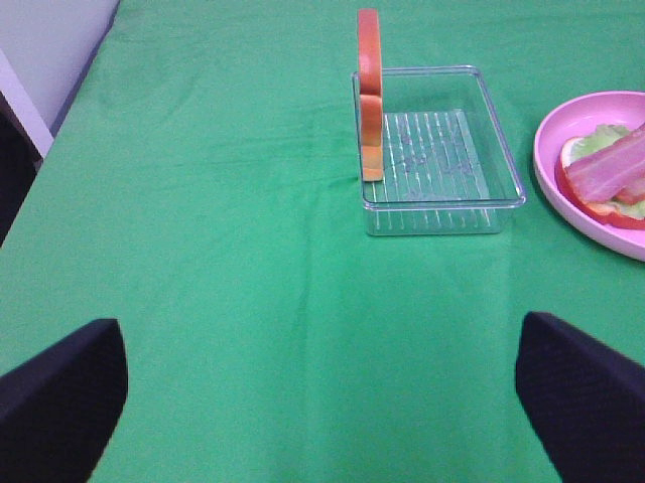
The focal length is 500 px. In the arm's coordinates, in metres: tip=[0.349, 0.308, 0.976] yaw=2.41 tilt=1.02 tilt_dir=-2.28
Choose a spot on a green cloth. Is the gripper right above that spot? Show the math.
Green cloth: at (303, 347)
Spot straight below the gripper: below the image
Offset right in the image ≈ -0.015 m
Offset up in the image ≈ 0.106 m
Image right, in the arm's axes = (cos(yaw), sin(yaw)) = (cos(2.41), sin(2.41)) = (-0.744, 0.668)
Image up, in the arm's axes = (-sin(yaw), cos(yaw)) = (-0.668, -0.744)
Move = offset right × image right + offset up × image up = -0.015 × (-0.744, 0.668) + 0.106 × (-0.668, -0.744) = (-0.060, -0.089) m
Target = tip + move = (0.349, 0.308) + (-0.060, -0.089) = (0.289, 0.219) m
Length of the move = √((-0.060)² + (-0.089)²) = 0.107 m
Lined up (within 0.02 m)? 0.107 ≥ 0.02, so no
